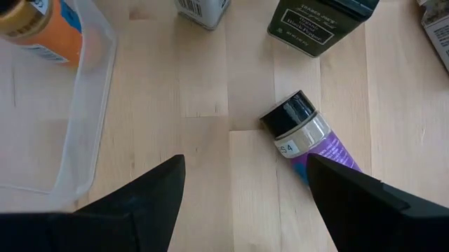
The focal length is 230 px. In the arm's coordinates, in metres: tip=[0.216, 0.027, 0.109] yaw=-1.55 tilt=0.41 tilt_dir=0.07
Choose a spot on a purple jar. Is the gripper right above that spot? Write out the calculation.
Purple jar: at (309, 136)
Going straight down, the gripper lands at: (236, 150)
Offset right in the image ~ 0.055 m
Offset up in the image ~ 0.014 m
Image right, in the arm's axes = (cos(yaw), sin(yaw)) = (cos(-1.55), sin(-1.55)) = (0.021, -1.000)
Image up, in the arm's axes = (-sin(yaw), cos(yaw)) = (1.000, 0.021)
Move = offset right * image right + offset up * image up = 0.055 * (0.021, -1.000) + 0.014 * (1.000, 0.021) = (0.015, -0.055) m
Target = tip + move = (0.216, 0.027) + (0.015, -0.055) = (0.231, -0.028) m
Length of the move = sqrt(0.015**2 + (-0.055)**2) = 0.057 m
Lined up (within 0.02 m)? 0.057 >= 0.02, so no
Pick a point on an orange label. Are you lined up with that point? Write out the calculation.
Orange label: at (45, 31)
Going straight down, the gripper lands at: (236, 150)
Offset right in the image ~ -0.126 m
Offset up in the image ~ 0.081 m
Image right, in the arm's axes = (cos(yaw), sin(yaw)) = (cos(-1.55), sin(-1.55)) = (0.021, -1.000)
Image up, in the arm's axes = (-sin(yaw), cos(yaw)) = (1.000, 0.021)
Move = offset right * image right + offset up * image up = -0.126 * (0.021, -1.000) + 0.081 * (1.000, 0.021) = (0.078, 0.128) m
Target = tip + move = (0.216, 0.027) + (0.078, 0.128) = (0.294, 0.155) m
Length of the move = sqrt(0.078**2 + 0.128**2) = 0.150 m
Lined up (within 0.02 m)? 0.150 >= 0.02, so no
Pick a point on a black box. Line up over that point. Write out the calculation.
Black box: at (319, 22)
Going straight down, the gripper lands at: (236, 150)
Offset right in the image ~ 0.060 m
Offset up in the image ~ 0.101 m
Image right, in the arm's axes = (cos(yaw), sin(yaw)) = (cos(-1.55), sin(-1.55)) = (0.021, -1.000)
Image up, in the arm's axes = (-sin(yaw), cos(yaw)) = (1.000, 0.021)
Move = offset right * image right + offset up * image up = 0.060 * (0.021, -1.000) + 0.101 * (1.000, 0.021) = (0.102, -0.058) m
Target = tip + move = (0.216, 0.027) + (0.102, -0.058) = (0.318, -0.031) m
Length of the move = sqrt(0.102**2 + (-0.058)**2) = 0.117 m
Lined up before the move (within 0.02 m)? 0.117 >= 0.02, so no
